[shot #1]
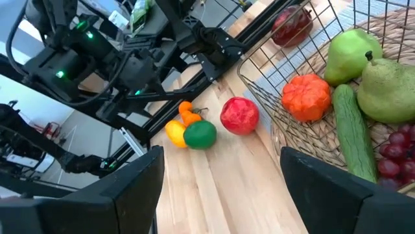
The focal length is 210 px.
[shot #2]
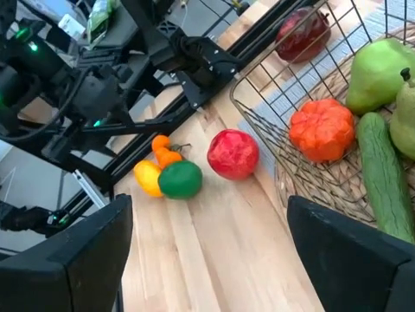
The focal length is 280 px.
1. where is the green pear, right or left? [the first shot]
Right
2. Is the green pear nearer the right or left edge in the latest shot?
Right
